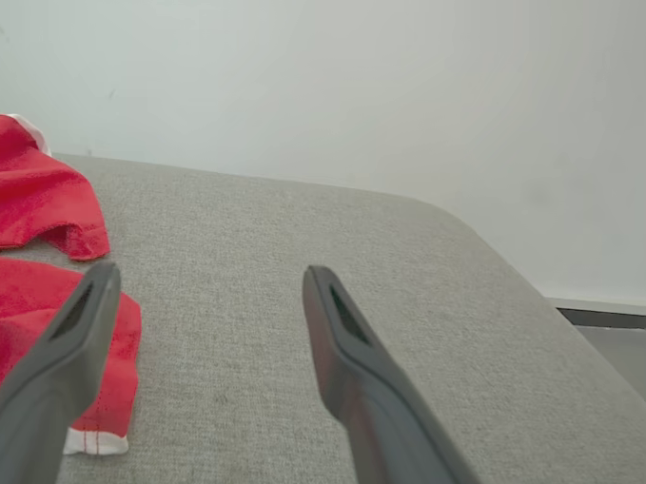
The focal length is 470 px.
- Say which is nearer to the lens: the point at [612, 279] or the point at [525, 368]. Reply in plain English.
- The point at [525, 368] is in front.
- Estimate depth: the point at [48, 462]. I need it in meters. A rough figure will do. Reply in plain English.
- It's roughly 0.06 m from the lens.
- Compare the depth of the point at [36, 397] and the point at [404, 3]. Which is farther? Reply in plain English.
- The point at [404, 3], I'd say.
